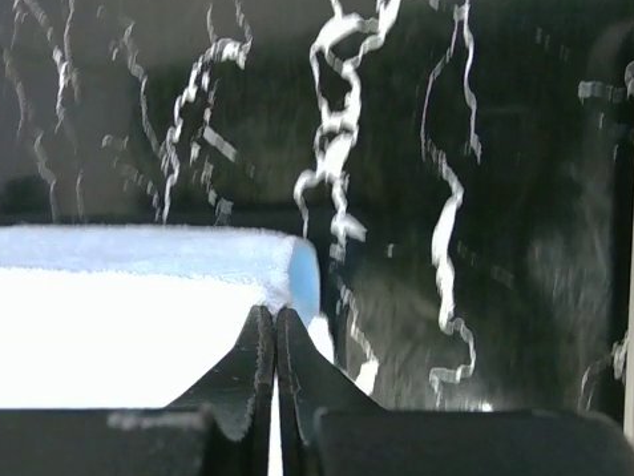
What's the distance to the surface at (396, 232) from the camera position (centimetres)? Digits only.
19.8
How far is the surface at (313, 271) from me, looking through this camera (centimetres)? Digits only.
19.4
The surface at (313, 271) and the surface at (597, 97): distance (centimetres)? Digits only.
11.0
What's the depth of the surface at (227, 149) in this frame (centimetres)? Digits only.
21.2
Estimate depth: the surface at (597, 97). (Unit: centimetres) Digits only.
17.2
